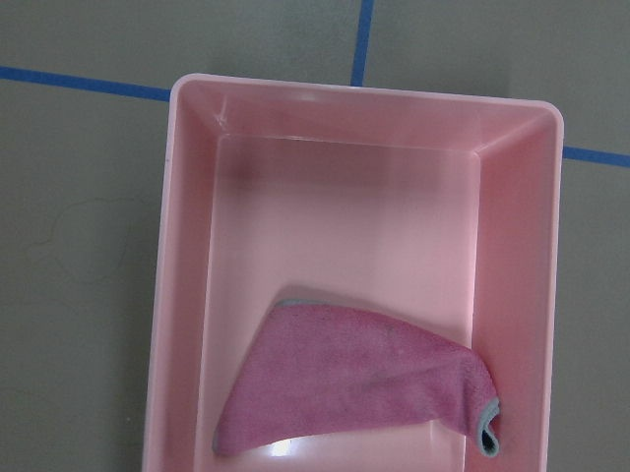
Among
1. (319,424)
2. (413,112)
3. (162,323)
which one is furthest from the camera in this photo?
(319,424)

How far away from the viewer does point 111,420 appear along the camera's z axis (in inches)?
14.58

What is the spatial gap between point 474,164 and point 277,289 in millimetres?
196

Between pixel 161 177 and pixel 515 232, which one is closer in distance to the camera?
pixel 515 232

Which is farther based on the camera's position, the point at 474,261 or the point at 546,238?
the point at 474,261

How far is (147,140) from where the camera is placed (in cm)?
37.7

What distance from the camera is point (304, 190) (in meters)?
0.378

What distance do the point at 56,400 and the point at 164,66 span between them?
289 millimetres

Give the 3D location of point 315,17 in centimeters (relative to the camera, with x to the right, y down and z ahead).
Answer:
(-0.1, -18.4, 38.4)

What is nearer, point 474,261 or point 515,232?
point 515,232

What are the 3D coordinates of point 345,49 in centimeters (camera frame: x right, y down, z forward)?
(2.4, -15.7, 38.5)

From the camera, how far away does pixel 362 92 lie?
0.281m

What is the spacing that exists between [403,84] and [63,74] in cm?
28.3

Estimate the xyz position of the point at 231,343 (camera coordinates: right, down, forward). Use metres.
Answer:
(-0.069, 0.090, 0.373)

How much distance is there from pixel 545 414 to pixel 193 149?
0.286m

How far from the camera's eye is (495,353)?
0.342 m

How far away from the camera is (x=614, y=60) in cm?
39.4

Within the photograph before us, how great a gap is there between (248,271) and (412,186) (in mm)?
154

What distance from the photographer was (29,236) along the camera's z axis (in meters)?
0.371

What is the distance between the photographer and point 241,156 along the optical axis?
14.83 inches

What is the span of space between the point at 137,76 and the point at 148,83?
0.42 inches

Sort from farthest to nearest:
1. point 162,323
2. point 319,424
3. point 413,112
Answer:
point 319,424 → point 413,112 → point 162,323

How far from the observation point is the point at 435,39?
0.388 meters
